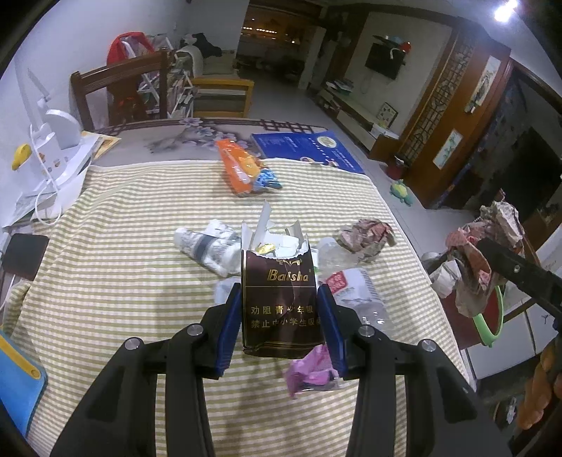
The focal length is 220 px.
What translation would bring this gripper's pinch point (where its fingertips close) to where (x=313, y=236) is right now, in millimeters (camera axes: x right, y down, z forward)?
(52, -37, 217)

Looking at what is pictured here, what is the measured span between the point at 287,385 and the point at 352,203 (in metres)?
0.365

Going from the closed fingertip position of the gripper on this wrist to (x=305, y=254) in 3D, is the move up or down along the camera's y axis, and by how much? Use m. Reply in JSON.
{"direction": "up", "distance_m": 0.025}

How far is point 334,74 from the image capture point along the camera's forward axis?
10.424 ft

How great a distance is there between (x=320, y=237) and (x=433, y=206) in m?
2.469

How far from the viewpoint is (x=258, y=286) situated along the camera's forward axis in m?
0.112

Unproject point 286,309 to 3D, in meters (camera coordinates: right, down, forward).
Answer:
(0.003, 0.037, 0.108)

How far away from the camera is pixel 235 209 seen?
34.3 cm

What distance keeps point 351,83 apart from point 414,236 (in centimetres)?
284.8

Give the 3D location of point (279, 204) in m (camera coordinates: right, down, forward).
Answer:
(-0.002, -0.058, 0.374)

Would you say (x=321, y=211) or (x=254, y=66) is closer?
(x=321, y=211)

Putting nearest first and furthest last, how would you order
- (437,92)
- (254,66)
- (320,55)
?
(437,92)
(320,55)
(254,66)

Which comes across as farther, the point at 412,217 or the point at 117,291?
the point at 412,217

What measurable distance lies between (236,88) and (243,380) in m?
2.032

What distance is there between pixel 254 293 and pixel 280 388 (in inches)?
6.60

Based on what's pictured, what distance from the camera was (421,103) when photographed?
1.739 meters

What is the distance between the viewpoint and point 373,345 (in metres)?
0.067

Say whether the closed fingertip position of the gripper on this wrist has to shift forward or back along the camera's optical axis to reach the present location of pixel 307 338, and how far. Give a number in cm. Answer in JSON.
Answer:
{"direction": "back", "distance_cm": 2.2}

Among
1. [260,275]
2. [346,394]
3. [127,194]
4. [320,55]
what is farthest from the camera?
[320,55]

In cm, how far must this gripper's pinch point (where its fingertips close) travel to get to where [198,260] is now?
15.4

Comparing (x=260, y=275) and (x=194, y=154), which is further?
(x=194, y=154)

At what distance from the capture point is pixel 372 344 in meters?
0.068

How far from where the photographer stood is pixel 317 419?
0.183 metres

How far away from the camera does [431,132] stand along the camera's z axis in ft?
5.715

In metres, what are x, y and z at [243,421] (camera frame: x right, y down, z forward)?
(-0.040, 0.198, 0.168)

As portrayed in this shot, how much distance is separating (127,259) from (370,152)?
2.685m

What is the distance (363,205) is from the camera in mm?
433
